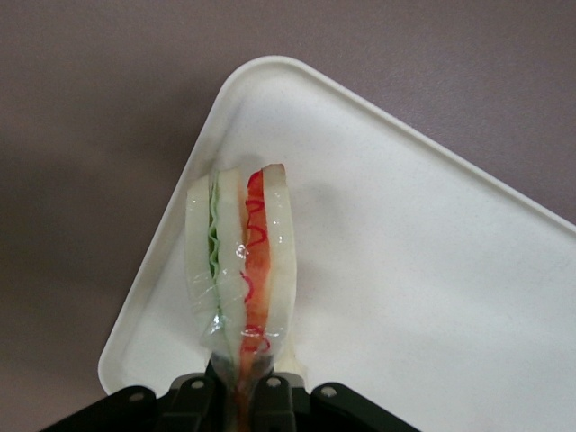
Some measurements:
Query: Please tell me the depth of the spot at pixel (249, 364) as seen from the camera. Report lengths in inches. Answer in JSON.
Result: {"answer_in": 5.1}
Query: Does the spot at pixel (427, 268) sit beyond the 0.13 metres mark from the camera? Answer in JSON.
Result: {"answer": true}
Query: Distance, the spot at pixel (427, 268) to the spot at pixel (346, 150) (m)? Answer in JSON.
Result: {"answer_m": 0.091}
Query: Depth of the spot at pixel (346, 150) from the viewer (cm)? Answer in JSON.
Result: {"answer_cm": 20.5}
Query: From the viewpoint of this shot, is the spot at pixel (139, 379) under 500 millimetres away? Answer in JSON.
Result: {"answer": true}
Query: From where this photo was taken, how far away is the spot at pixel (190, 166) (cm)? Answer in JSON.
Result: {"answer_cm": 21.2}
